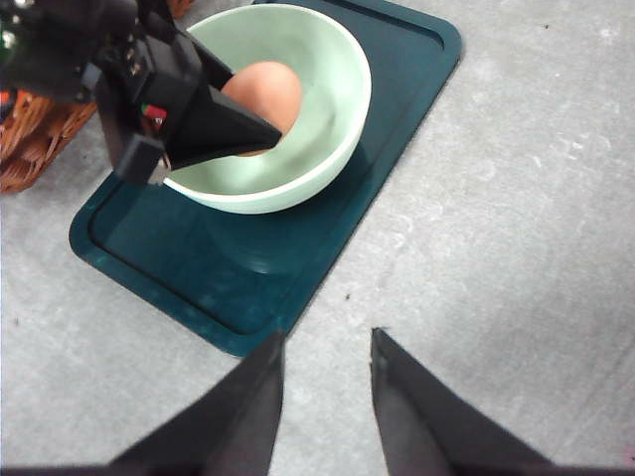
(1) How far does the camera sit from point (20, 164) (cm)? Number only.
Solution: 29.3
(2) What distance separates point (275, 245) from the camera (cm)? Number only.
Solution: 27.5
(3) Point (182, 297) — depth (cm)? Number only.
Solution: 27.0
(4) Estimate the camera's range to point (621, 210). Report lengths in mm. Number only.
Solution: 259
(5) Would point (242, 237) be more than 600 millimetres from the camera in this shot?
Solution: No.
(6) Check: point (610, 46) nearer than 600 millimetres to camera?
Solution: Yes.
